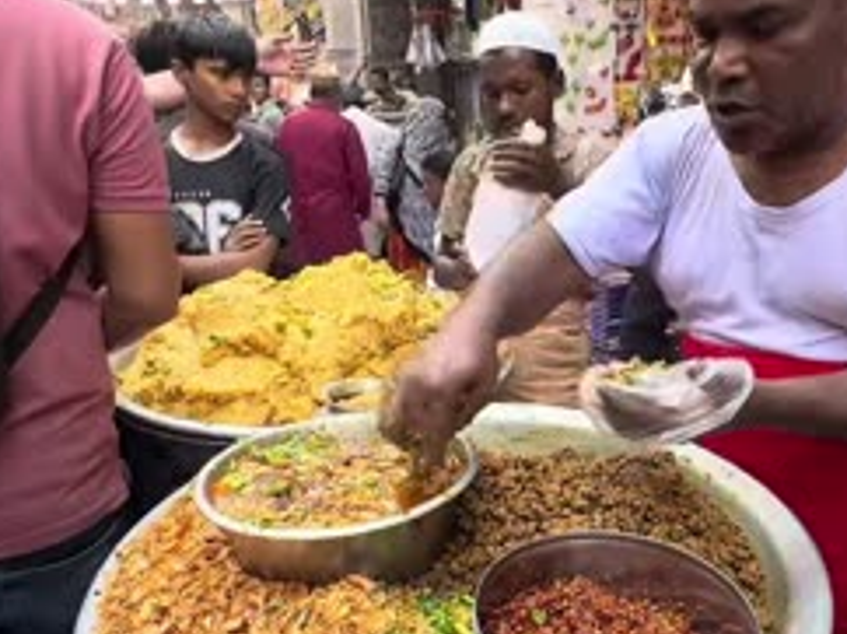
what depth is the large stainless steel platter at (x=197, y=425) at
Answer in mm. Leave out the unit.
1421
How far does the small steel bowl at (x=348, y=541) sit from the large stainless steel platter at (x=197, y=425)? Answer in mm. Leave out the unit.
575
I want the one farther from the camera, the small steel bowl at (x=348, y=541) or point (x=22, y=618).
point (x=22, y=618)
Compute the depth of point (x=243, y=544) in camera coordinates. Answer in mm. Leave out the unit.
952
Nearer to camera: point (x=845, y=155), or point (x=110, y=253)?
point (x=845, y=155)
Between point (x=110, y=253) and point (x=243, y=544), what's the distance? Answer in mm. Leave out the unit.
383
